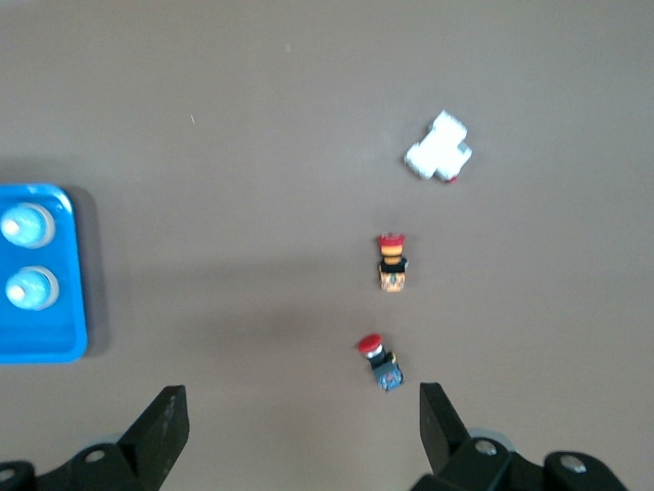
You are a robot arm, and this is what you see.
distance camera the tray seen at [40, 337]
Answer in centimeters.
about 61.2 cm
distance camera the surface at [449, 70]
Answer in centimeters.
about 54.1 cm
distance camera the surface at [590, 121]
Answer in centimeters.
about 54.1 cm
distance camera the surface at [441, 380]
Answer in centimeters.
about 59.6 cm
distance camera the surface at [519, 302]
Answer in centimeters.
about 57.7 cm
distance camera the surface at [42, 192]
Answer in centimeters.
about 55.5 cm
